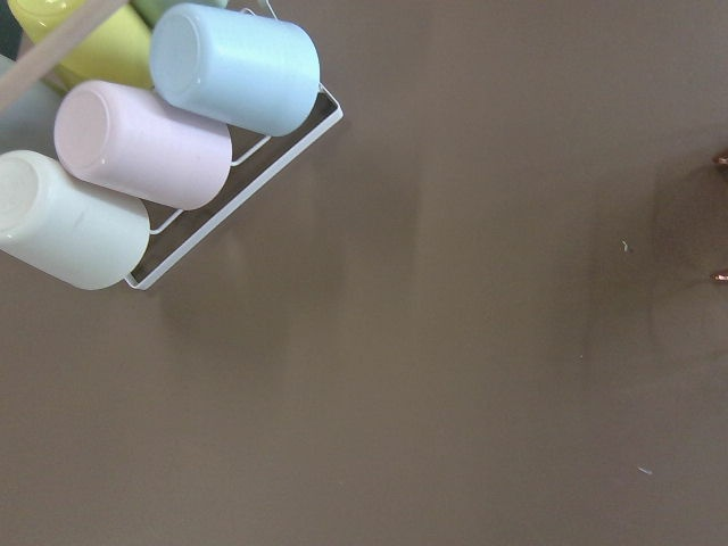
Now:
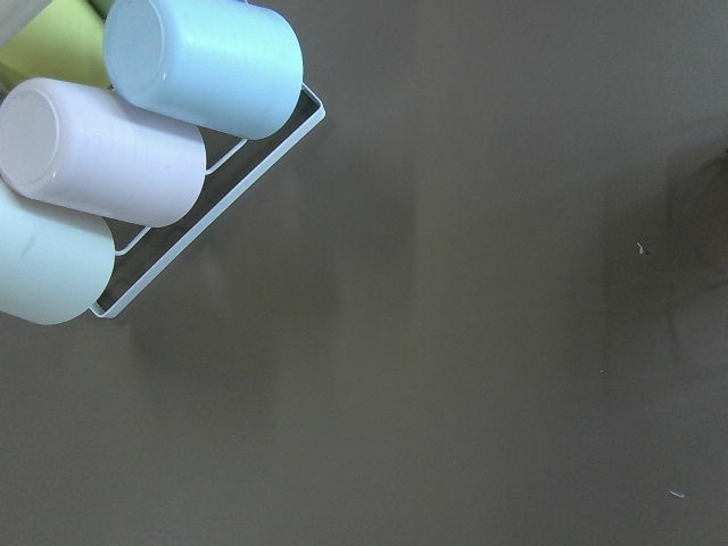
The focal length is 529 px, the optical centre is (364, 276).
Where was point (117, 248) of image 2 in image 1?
[152, 227]
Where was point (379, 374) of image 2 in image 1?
[379, 351]
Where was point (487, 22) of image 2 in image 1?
[494, 33]
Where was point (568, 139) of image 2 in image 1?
[563, 143]
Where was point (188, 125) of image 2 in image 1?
[217, 123]
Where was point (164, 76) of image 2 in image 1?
[198, 81]
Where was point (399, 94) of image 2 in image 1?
[410, 98]
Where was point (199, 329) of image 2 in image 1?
[221, 303]
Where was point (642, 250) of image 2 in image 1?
[626, 248]
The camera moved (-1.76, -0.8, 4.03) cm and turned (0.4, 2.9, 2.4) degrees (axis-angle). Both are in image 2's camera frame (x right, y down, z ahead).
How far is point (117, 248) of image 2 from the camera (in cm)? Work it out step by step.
In image 1: (152, 227)
Lens distortion: small
Without the rotation = (152, 227) rotated by (-0.4, -2.9, -2.4) degrees = (119, 239)
Parallax in y = 239 - 248 = -9 px, too small to triangulate
Depth by eye: about 40.2 cm
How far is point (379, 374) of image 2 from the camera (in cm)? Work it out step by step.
In image 1: (379, 351)
Lens distortion: small
Without the rotation = (379, 351) rotated by (-0.4, -2.9, -2.4) degrees = (355, 355)
Parallax in x = 355 - 379 = -24 px
Pixels from centre = 355 - 364 = -9 px
Depth = (focal length * move right - pixels from centre * move ahead) / parallax = (529 * (-1.76) - (-9) * 4.03) / (-24) = (-931.04 - (-36.27)) / (-24) = -894.77 / (-24) = 37.3 cm
